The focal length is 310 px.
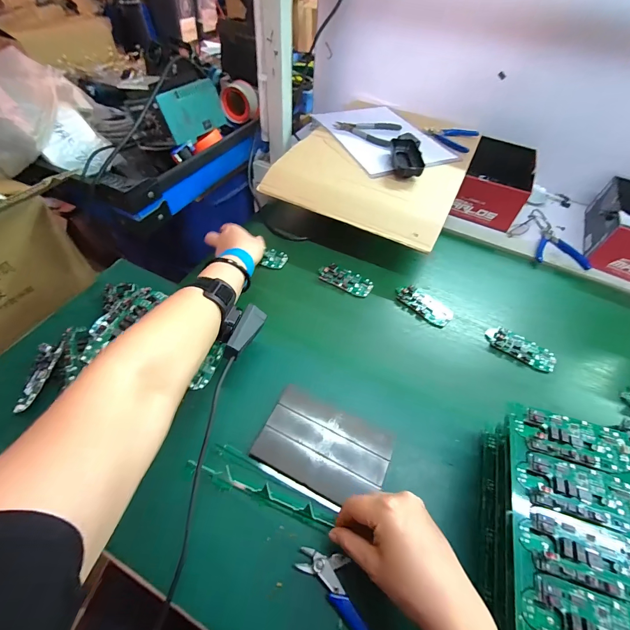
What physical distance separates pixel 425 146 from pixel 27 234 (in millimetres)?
760

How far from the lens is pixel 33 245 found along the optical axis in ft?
1.750

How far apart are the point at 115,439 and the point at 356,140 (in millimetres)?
670

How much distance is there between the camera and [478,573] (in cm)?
30.2

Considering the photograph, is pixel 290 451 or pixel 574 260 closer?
pixel 290 451

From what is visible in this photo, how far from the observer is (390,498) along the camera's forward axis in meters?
0.262

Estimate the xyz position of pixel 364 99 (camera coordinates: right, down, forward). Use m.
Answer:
(0.134, -0.584, 0.840)

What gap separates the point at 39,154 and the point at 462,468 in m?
0.801

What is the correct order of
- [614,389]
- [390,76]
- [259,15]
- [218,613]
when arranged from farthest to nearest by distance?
[390,76]
[259,15]
[614,389]
[218,613]

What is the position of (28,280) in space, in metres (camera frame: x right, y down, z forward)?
(-0.507, -0.061, 0.548)

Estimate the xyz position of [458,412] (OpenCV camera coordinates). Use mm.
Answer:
(193, 131, 416)

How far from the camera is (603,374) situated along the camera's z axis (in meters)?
0.481

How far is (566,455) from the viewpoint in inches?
11.71

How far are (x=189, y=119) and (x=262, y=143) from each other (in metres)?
0.170

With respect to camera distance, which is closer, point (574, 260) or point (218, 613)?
point (218, 613)

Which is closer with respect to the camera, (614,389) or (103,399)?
(103,399)

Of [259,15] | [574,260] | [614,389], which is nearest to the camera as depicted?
[614,389]

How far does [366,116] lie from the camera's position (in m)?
0.711

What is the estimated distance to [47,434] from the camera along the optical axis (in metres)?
0.196

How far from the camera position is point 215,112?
633mm

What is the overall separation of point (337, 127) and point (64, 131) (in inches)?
20.24

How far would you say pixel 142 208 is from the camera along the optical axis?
0.526m

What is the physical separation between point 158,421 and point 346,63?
0.913 metres
